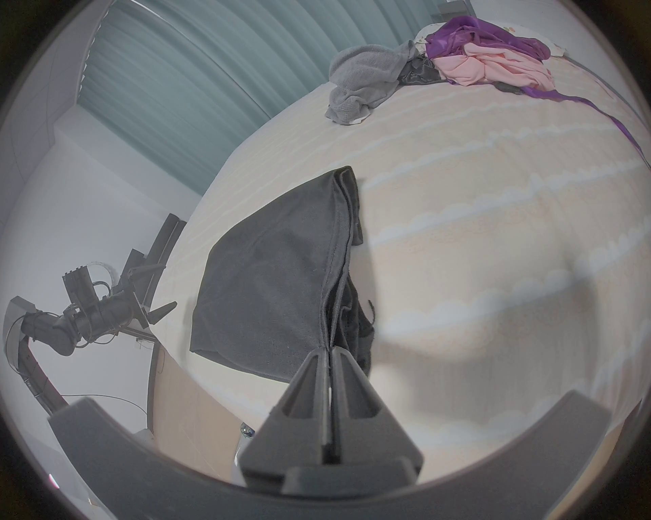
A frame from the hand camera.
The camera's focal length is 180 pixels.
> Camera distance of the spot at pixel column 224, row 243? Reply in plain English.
285 mm from the camera.
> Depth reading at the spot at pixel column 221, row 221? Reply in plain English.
Around 431 mm.
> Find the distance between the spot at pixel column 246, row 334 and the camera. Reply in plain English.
Estimated at 166 mm.
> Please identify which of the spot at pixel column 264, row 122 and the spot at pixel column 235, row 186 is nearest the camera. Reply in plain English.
The spot at pixel column 235, row 186, it seems.
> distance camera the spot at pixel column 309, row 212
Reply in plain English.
The depth is 193 mm.
